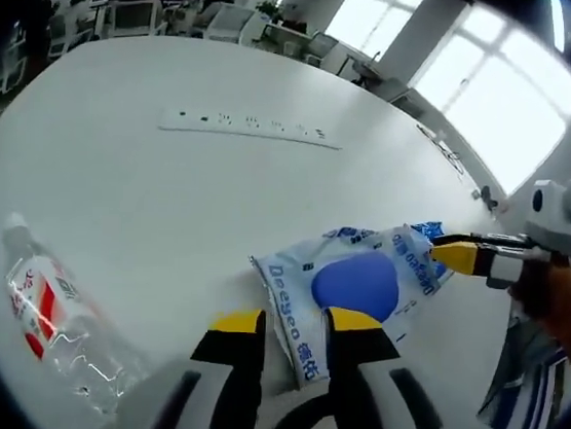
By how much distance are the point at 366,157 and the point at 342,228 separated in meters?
0.22

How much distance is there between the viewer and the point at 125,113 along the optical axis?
0.21 meters

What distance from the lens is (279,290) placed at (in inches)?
5.85

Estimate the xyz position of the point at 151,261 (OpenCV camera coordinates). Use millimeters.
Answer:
(-102, 35, 138)

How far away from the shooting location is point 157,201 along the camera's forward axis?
168 mm

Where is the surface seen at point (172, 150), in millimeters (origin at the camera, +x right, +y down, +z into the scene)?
(-125, -69, 207)

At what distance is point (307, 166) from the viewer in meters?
0.28

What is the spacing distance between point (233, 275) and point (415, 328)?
8.43 inches

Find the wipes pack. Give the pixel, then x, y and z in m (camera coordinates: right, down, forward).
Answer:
(356, 287), at (0.066, 0.068, 0.186)

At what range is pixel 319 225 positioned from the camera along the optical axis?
0.23 m

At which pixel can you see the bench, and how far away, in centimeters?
[166, 197], 17.4 centimeters

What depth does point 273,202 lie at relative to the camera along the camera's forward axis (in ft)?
0.73

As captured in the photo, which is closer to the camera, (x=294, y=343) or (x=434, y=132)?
(x=294, y=343)

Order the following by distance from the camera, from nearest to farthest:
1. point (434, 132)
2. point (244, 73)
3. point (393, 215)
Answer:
point (393, 215) → point (244, 73) → point (434, 132)

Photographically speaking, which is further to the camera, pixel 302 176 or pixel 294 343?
pixel 302 176

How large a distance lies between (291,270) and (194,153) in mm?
160

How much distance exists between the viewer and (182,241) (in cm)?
15.9

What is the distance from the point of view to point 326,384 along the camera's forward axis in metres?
0.13

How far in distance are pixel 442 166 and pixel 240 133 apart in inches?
33.96
